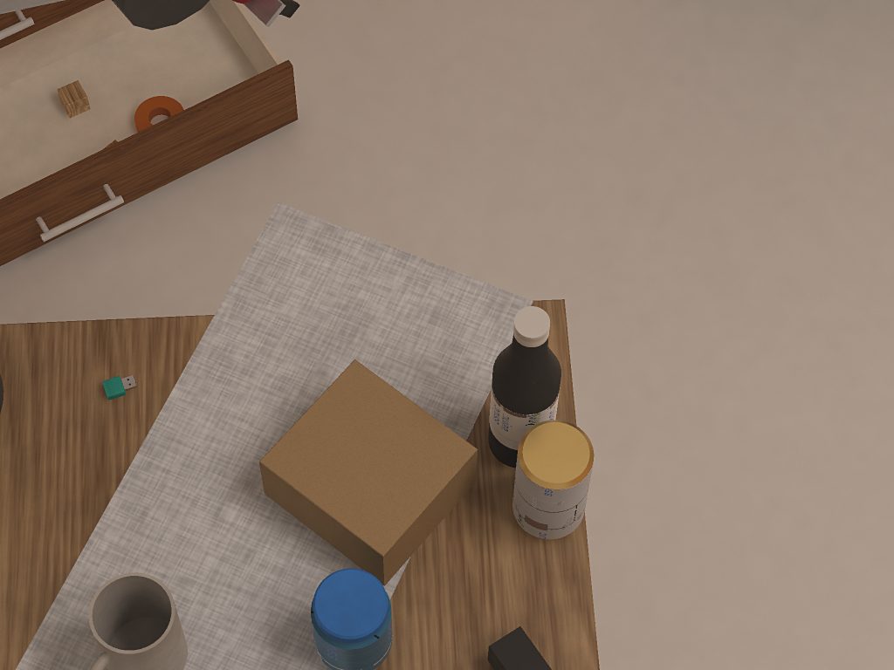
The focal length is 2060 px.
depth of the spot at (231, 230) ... 9 feet
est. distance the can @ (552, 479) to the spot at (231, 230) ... 4 feet
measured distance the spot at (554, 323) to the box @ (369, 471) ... 1 foot
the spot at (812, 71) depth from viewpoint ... 10 feet
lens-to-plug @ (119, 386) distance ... 6 feet
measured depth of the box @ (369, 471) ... 6 feet
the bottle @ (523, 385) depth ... 6 feet
